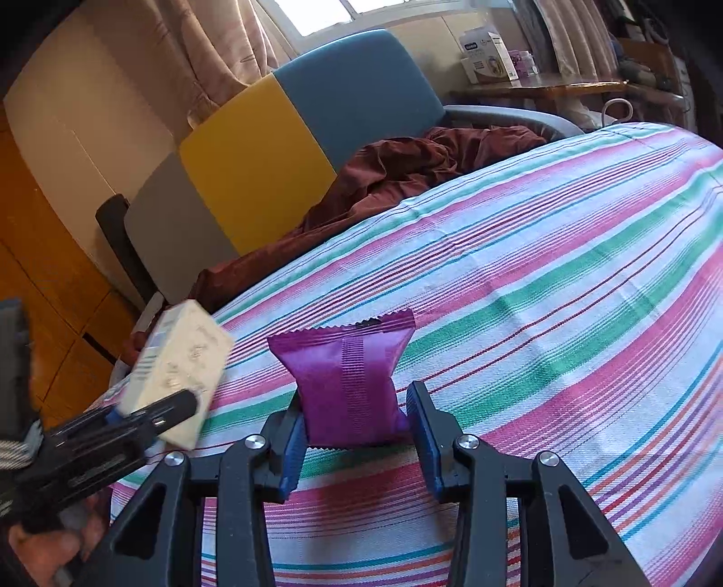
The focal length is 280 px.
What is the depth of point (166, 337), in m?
0.159
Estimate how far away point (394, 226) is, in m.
0.241
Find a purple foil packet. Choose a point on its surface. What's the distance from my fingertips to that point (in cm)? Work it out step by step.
Where the fingertips would meet: pixel (362, 392), depth ≈ 12.9 cm
Purple foil packet: pixel (348, 366), depth ≈ 9.8 cm
Ahead = object depth - fingertip depth = 9.8 - 12.9 = -3.1 cm
Right of the fingertips ≈ -0.5 cm
Down from the fingertips ≈ -1.9 cm
Distance = sqrt(ahead^2 + right^2 + down^2) = sqrt((-3.1)^2 + (-0.5)^2 + (-1.9)^2) = 3.7 cm
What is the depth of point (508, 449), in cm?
8.8
